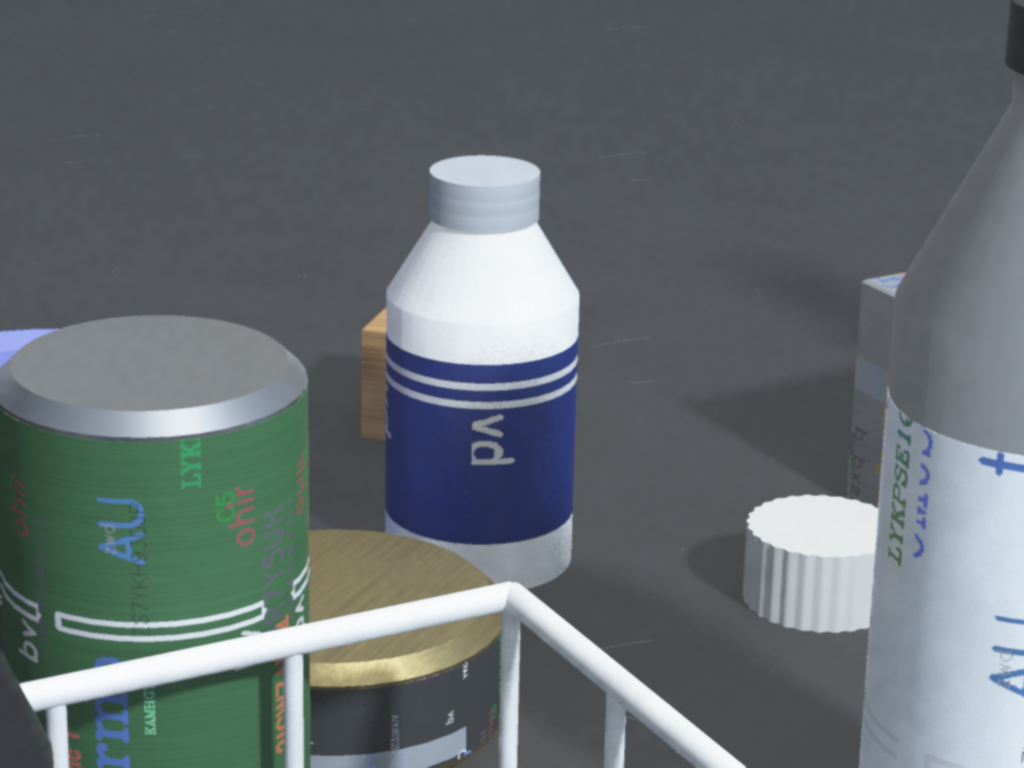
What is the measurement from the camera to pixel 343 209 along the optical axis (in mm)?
1077

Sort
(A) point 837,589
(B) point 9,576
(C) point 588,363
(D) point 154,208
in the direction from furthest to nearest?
(D) point 154,208, (C) point 588,363, (A) point 837,589, (B) point 9,576

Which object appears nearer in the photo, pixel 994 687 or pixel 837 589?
pixel 994 687

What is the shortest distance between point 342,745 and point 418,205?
484mm

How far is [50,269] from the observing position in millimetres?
998

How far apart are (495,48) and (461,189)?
0.635 m

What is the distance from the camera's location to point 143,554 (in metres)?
0.540

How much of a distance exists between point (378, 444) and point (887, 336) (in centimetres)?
16.9

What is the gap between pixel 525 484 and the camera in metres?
0.733

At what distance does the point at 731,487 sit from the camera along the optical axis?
816mm

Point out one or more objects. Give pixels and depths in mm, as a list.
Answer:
- cap (811, 562): 717 mm

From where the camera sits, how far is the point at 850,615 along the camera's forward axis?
28.44 inches

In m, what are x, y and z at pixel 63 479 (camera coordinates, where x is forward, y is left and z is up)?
(0.538, 0.090, -0.019)

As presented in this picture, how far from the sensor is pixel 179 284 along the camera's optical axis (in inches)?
38.79

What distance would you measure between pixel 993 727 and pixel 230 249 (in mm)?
541

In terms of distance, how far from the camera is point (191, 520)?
54.0 centimetres

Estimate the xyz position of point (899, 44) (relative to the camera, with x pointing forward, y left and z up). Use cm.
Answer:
(136.3, -19.8, 17.4)

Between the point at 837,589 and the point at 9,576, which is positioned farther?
the point at 837,589
